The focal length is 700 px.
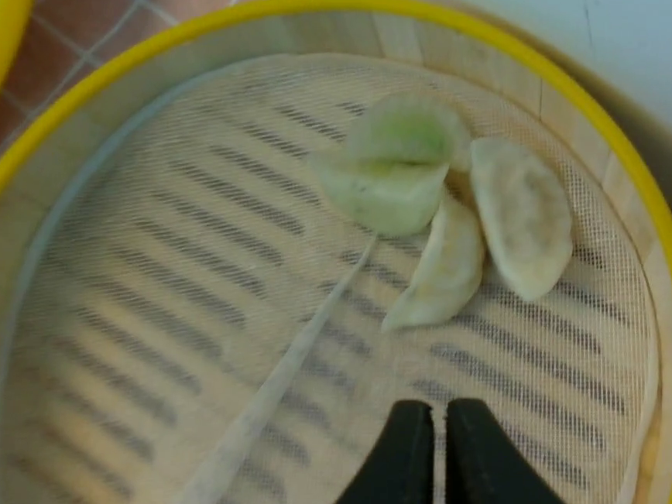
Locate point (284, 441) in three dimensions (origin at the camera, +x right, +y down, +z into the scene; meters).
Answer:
(-0.018, 0.067, 0.251)

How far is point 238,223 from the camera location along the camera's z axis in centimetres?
28.4

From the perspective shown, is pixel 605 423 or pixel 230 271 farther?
pixel 230 271

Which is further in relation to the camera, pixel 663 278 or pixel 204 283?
pixel 204 283

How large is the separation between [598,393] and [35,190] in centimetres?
21.7

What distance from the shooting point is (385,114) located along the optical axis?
27.5 centimetres

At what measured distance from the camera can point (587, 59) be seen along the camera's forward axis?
23.3 cm

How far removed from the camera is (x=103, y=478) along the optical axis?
0.26 metres

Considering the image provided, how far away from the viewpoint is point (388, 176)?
0.26m

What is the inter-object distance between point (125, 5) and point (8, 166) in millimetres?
138

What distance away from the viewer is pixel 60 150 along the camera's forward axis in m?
0.28

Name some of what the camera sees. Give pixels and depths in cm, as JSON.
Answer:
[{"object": "dumplings", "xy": [445, 273], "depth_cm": 24.6}]

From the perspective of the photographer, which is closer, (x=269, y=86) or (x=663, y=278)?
(x=663, y=278)

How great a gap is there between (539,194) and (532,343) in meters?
0.05

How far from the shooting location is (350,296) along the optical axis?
0.26 meters

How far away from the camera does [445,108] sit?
265mm

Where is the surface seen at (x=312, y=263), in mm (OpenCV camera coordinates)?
(-9, 4, 272)

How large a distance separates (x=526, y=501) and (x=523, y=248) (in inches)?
6.82
